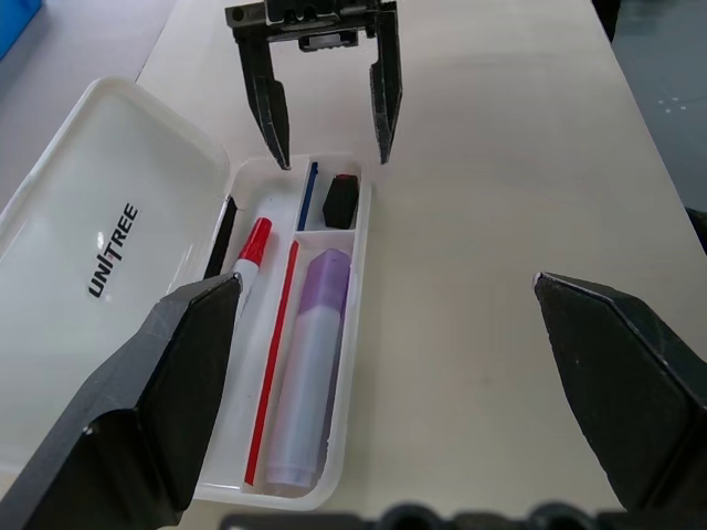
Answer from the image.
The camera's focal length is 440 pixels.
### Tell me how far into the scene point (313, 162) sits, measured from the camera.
~0.28 m

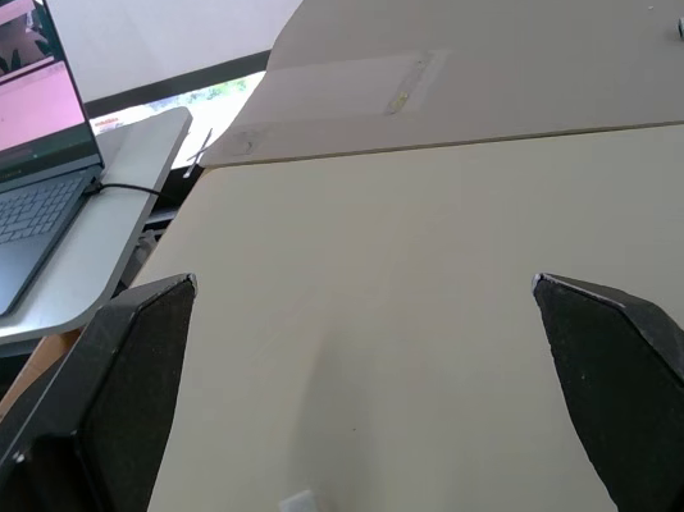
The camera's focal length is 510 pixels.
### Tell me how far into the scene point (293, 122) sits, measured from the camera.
~0.32 m

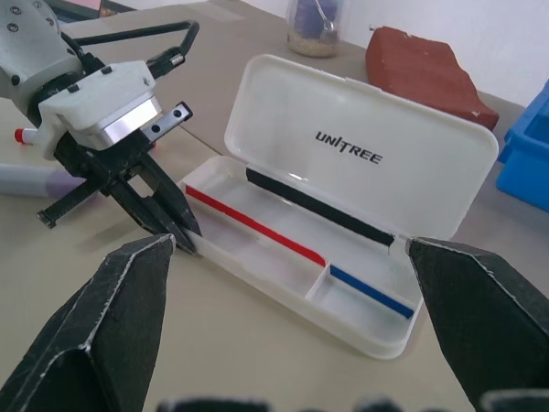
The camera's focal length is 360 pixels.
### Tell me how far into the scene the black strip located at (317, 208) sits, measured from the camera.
~0.29 m

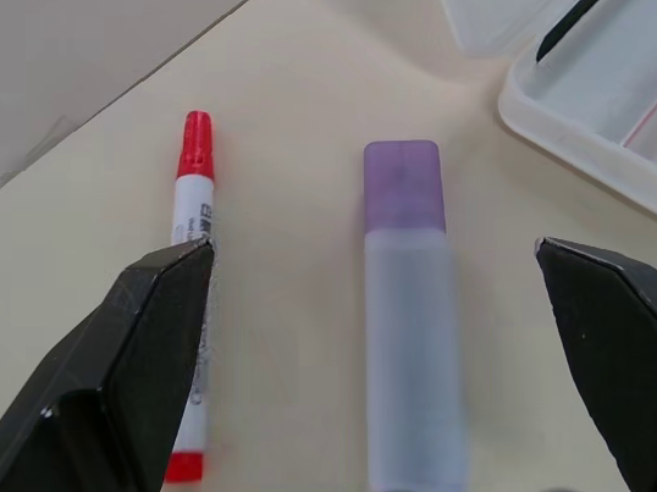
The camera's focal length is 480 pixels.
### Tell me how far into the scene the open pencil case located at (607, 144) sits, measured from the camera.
~0.16 m

